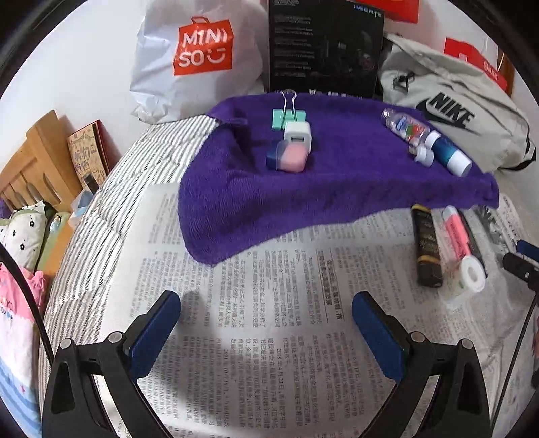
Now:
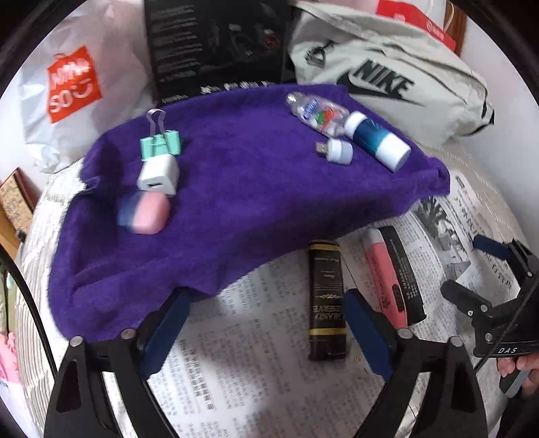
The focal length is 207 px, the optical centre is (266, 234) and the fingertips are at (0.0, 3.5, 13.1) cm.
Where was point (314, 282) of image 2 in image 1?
[419, 227]
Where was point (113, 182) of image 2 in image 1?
[247, 132]
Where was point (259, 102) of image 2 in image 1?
[361, 111]
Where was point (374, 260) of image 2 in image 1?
[453, 226]
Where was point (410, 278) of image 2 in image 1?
[476, 248]
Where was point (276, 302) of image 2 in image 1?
[393, 237]
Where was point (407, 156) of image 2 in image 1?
[469, 168]
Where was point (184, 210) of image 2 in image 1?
[318, 165]
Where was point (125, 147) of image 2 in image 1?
[253, 112]
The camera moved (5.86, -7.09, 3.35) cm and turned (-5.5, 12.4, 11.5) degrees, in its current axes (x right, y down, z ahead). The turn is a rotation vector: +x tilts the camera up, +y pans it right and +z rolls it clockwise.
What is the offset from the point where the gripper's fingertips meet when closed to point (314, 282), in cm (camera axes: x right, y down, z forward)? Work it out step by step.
Same point in image 1: (419, 227)
Lens distortion: too large to triangulate
Depth by eye ≈ 12.3 cm
Right of the camera ≈ 3.0 cm
Down from the camera ≈ 3.0 cm
From the fingertips = (right, down, depth) − fingertips = (3.0, 3.0, 12.3) − (0.0, 3.5, 13.1) = (3.0, -0.5, -0.8) cm
Would the fingertips close on that exact spot? maybe
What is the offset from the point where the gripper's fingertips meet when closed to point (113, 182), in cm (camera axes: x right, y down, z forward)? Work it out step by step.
Same point in image 1: (247, 132)
Lens distortion: large, but it mostly cancels out here
Without the rotation = (247, 132) rotated by (5.5, -12.4, -11.5) degrees = (173, 111)
Parallax in y = 111 − 182 = -71 px
Pixels from centre = 111 − 234 = -123 px
Depth = (focal length × move down − pixels from centre × move ahead) ÷ parallax = (207 × (-7.09) − (-123) × 3.35) ÷ (-71) = (-1467.63 − (-412.05)) ÷ (-71) = -1055.58 ÷ (-71) = 14.9 cm
Right of the camera ≈ -14.2 cm
Down from the camera ≈ -4.8 cm
From the fingertips = (right, down, depth) − fingertips = (-14.2, -4.8, 14.9) − (0.0, 3.5, 13.1) = (-14.2, -8.3, 1.8) cm
Would the fingertips close on that exact spot? no
